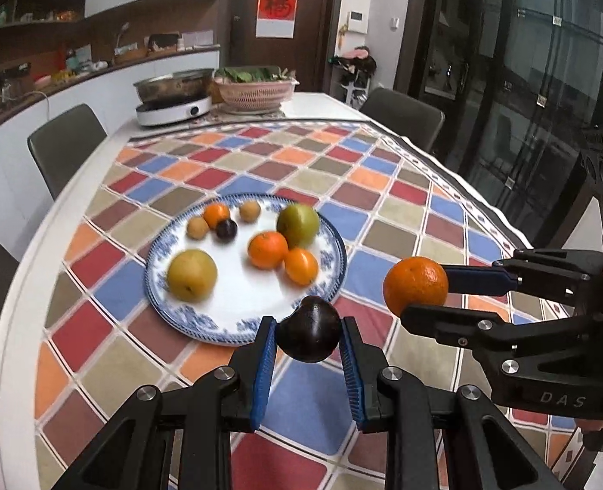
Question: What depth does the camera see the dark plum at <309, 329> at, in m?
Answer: 0.108 m

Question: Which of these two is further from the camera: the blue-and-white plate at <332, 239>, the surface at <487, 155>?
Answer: the surface at <487, 155>

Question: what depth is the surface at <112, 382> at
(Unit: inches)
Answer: 6.5 in

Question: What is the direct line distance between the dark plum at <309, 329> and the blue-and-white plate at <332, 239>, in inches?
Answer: 7.9 in

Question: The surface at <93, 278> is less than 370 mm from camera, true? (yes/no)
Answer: yes

